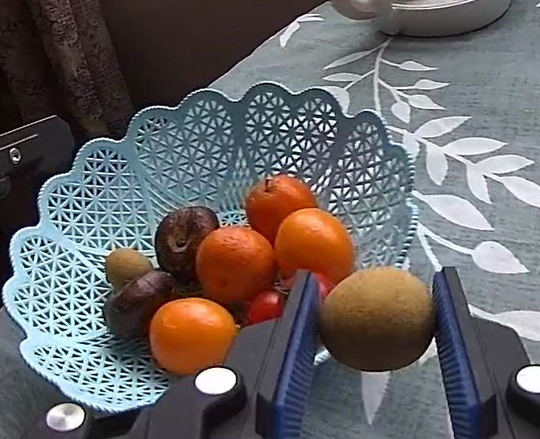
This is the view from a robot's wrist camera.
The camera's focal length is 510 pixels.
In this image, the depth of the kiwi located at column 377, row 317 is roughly 108 millimetres.
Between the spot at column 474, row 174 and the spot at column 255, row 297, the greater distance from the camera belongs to the spot at column 474, row 174.
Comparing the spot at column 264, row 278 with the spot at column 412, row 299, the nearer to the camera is the spot at column 412, row 299.
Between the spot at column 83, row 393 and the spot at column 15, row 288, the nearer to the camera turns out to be the spot at column 83, row 393.
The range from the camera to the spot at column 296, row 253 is 234 millimetres.
